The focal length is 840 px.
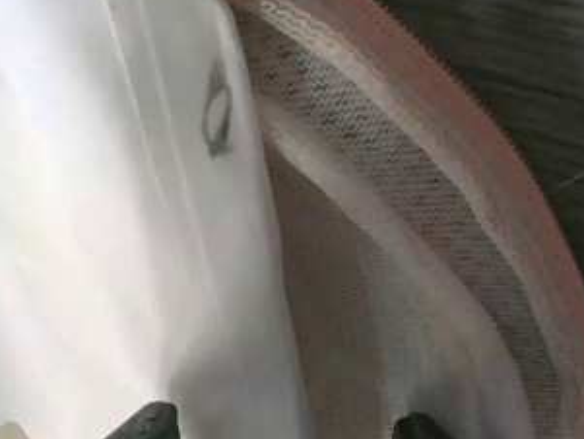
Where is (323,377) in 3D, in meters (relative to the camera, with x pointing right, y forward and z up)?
(0.005, 0.141, -0.027)

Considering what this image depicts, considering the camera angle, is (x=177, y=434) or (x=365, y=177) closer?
(x=365, y=177)

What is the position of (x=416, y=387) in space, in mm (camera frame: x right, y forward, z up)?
(20, 135, -28)

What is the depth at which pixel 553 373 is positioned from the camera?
0.12 metres

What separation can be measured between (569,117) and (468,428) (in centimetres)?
5.2

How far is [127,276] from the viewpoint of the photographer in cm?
13.0

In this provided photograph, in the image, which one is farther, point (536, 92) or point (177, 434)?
point (177, 434)

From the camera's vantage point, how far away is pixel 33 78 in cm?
11.9

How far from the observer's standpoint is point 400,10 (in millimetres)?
121

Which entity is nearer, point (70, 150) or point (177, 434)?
point (70, 150)

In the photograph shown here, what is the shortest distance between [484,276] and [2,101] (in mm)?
75

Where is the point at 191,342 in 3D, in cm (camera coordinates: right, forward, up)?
(-1.6, 13.0, -1.9)

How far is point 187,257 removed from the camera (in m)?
0.12

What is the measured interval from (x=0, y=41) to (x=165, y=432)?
63 mm

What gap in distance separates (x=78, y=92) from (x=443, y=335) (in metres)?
0.06

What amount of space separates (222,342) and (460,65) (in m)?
0.05

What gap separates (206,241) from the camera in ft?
0.39

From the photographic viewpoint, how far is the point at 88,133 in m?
0.12

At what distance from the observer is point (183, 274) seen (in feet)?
0.40

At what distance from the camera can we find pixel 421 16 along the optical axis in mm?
120

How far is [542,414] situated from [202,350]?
0.178 feet
